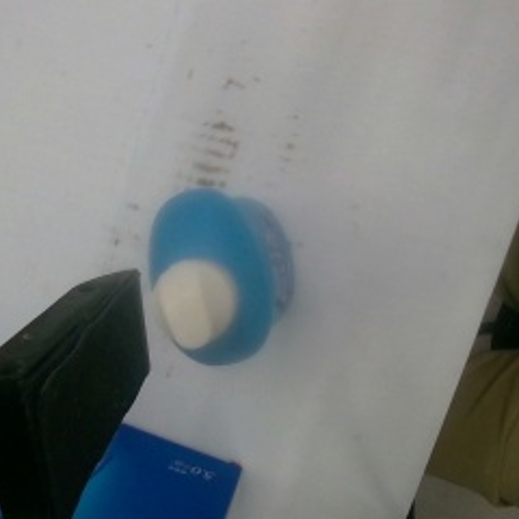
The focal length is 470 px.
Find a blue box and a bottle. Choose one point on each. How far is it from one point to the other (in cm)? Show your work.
Blue box: pixel (156, 481), depth ≈ 33.1 cm
Bottle: pixel (221, 258), depth ≈ 19.7 cm
Difference across the image ≈ 17.1 cm
Depth difference = 33.1 - 19.7 = 13.4 cm
Straight-line distance = sqrt(difference across the image^2 + depth difference^2) = sqrt(17.1^2 + 13.4^2) = 21.7 cm
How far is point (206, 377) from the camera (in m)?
0.381
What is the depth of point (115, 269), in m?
0.378
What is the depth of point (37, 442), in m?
0.063
